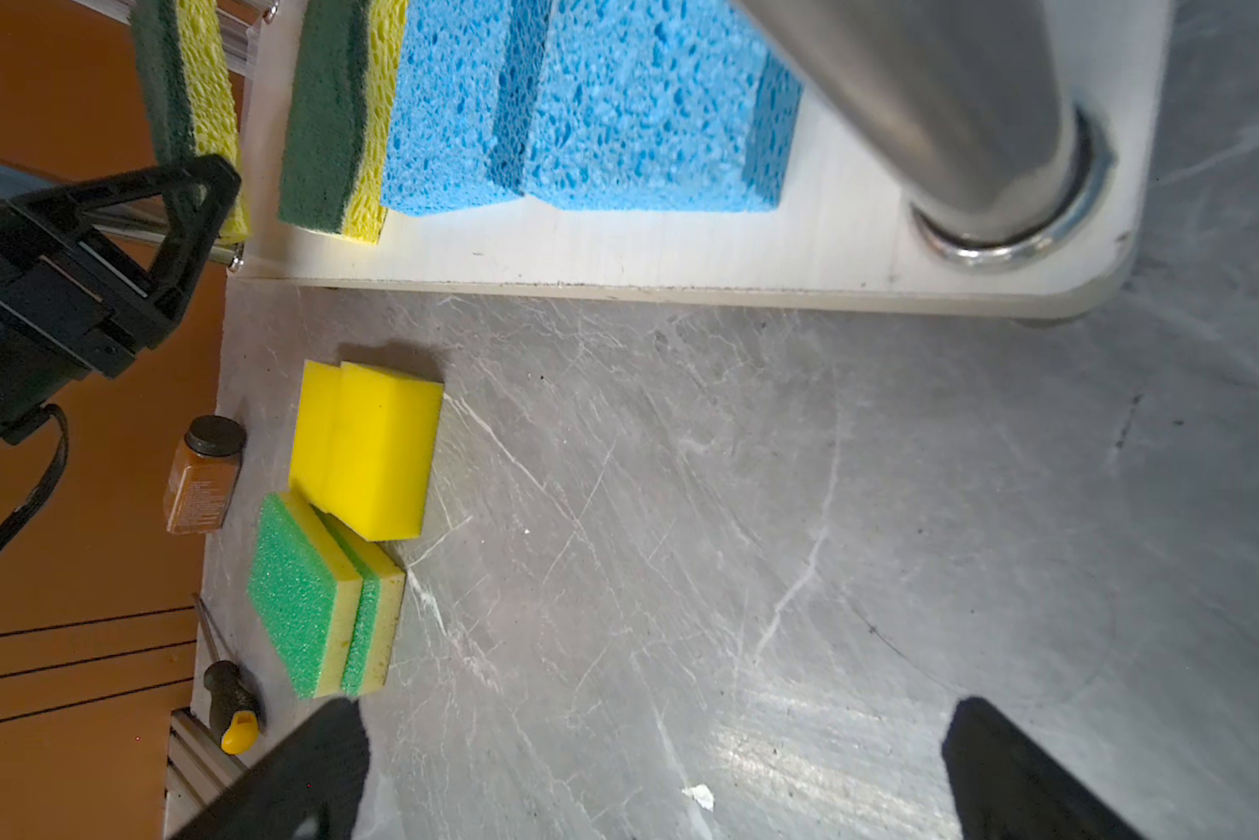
- If you reflected this image in a mirror held along its bottom edge, would the reflection show the small brown bottle at (212, 449) to the right or left of the light blue sponge at (667, 89)? Answer in JSON.
- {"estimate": "left"}
- Sorting the small brown bottle at (212, 449) and the green sponge at (302, 577) by pixel row counted from the top, smallest first, which ends up first in the list: the green sponge at (302, 577) or the small brown bottle at (212, 449)? Answer in JSON.
- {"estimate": "the small brown bottle"}
- Which side edge of the image is the green sponge at (302, 577) not nearer to than the light blue sponge at (667, 89), left or right? Answer in JSON.
- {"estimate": "right"}
- Would cropping away the left half of the photo leave the green sponge at (302, 577) in it? Answer in JSON.
- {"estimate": "no"}
- Rotate this image 180 degrees: would the light blue sponge at (667, 89) then appear lower than the small brown bottle at (212, 449)? Answer in JSON.
- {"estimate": "yes"}
